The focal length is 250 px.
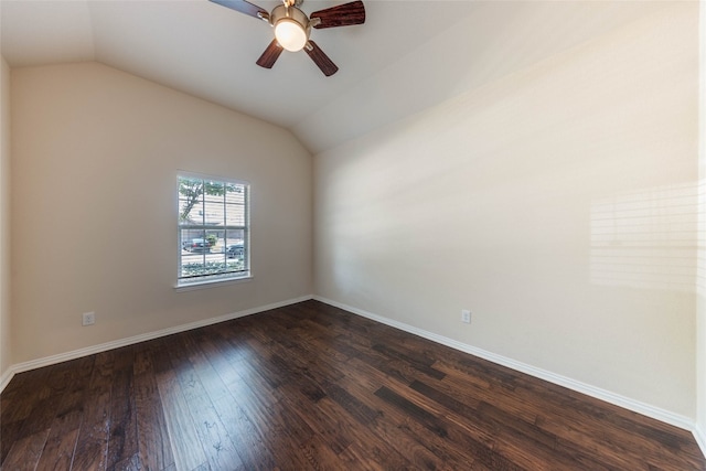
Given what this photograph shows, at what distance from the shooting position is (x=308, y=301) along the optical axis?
13.8 feet

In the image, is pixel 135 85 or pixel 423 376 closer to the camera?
pixel 423 376

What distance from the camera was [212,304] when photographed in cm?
324

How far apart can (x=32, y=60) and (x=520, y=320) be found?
4.81 meters

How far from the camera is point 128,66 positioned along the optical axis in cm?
254

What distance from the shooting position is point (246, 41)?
2242 millimetres

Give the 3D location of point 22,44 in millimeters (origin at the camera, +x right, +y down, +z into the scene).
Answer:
(-2612, -1509, 1944)

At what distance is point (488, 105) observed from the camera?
7.66 feet

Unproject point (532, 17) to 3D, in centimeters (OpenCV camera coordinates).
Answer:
(133, -162, 183)

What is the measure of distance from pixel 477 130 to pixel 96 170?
3.81 metres

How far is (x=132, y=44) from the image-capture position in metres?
2.26

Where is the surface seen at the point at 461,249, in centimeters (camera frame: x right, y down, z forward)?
(113, 15, 255)

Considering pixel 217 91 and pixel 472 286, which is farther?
pixel 217 91

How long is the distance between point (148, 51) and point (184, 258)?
2.19 metres

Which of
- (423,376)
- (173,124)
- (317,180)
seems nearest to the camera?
(423,376)

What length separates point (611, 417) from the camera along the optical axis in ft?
5.37

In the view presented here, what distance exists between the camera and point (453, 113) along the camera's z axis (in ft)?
8.43

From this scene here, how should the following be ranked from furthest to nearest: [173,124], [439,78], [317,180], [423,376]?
[317,180] → [173,124] → [439,78] → [423,376]

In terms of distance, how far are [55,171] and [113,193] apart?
1.36 ft

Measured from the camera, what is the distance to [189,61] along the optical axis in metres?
2.48

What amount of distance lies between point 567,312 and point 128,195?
4305 millimetres

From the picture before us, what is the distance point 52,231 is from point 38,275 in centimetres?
41
